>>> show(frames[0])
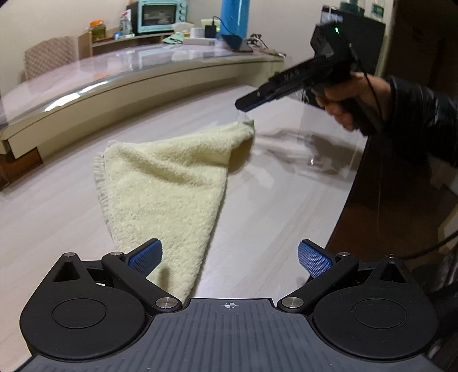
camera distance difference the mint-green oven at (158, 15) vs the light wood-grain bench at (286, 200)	94.2 centimeters
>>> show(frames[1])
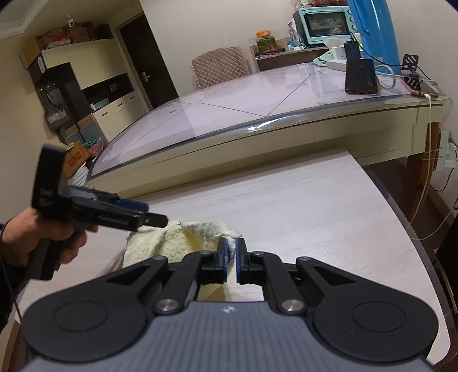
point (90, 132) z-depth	217.4 centimeters
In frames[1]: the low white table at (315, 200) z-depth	29.1 centimeters
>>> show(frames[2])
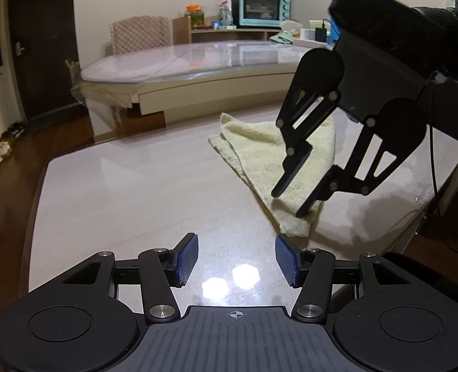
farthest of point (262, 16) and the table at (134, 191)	point (262, 16)
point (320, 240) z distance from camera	22.1 centimeters
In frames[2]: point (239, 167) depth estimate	31.9 centimeters
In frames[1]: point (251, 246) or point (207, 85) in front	point (251, 246)
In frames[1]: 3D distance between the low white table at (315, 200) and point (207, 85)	149.4 centimeters
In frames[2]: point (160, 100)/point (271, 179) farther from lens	point (160, 100)
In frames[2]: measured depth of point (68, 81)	231.3 centimeters
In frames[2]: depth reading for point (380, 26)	11.4 centimeters
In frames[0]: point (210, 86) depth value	51.2 centimeters
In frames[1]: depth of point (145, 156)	41.4 centimeters
